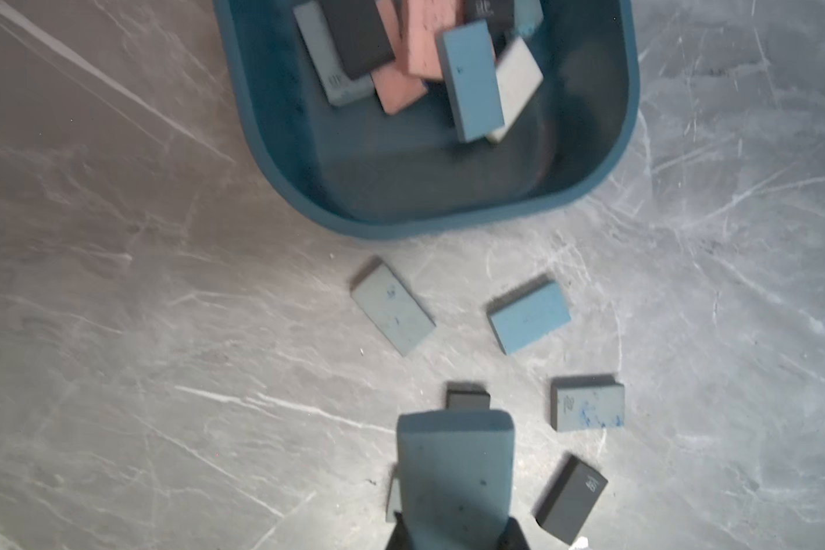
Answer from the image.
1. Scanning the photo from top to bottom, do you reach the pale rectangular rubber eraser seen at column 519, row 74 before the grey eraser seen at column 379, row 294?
Yes.
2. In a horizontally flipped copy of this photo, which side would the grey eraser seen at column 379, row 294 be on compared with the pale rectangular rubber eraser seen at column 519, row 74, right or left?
Right.
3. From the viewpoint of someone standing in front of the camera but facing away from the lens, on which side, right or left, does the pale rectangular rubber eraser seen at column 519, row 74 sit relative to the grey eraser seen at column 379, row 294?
Right.
